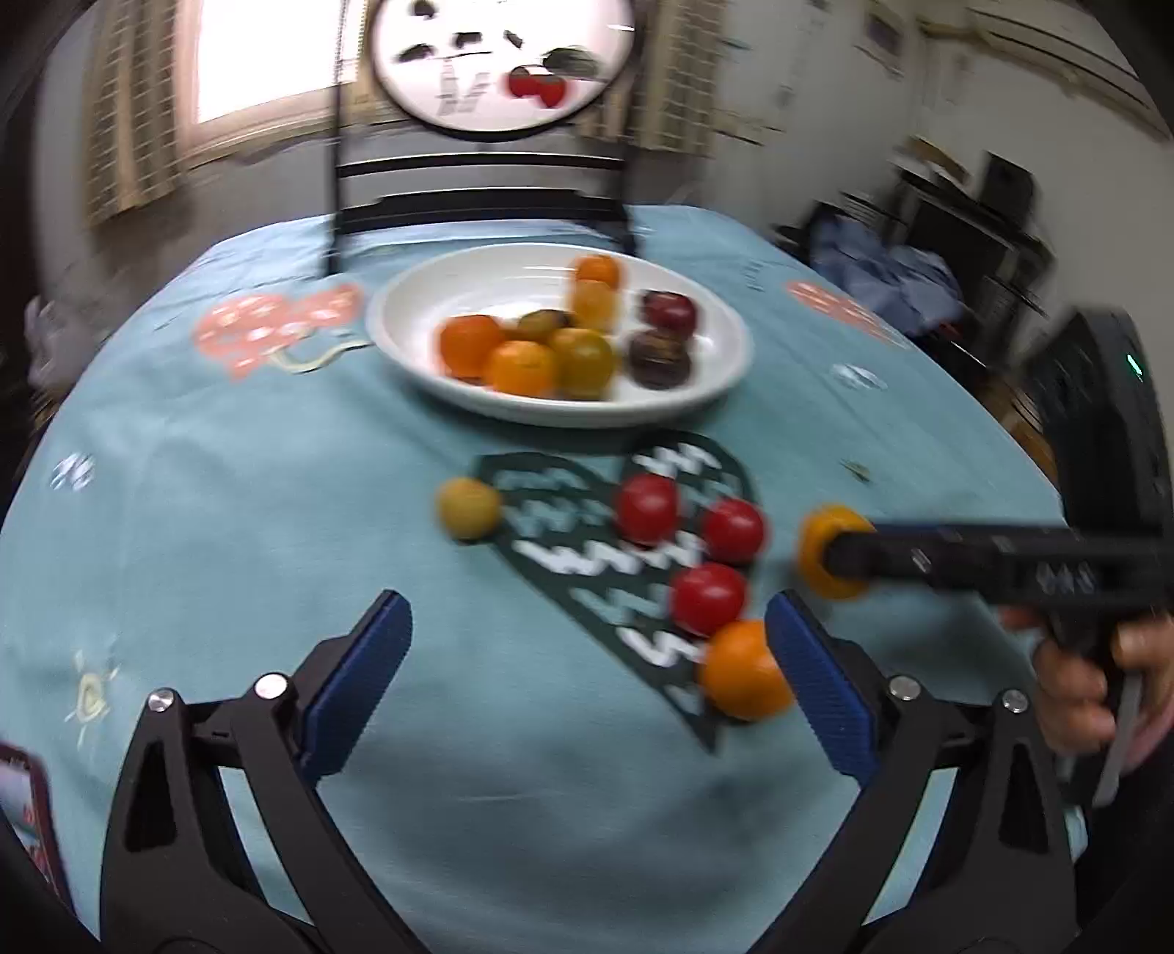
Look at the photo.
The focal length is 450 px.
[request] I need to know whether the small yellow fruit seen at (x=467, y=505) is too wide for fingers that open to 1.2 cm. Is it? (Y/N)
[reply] Y
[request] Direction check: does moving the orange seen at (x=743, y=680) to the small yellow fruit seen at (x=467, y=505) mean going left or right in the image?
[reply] left
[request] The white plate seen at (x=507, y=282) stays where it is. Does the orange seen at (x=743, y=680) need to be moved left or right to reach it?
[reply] left
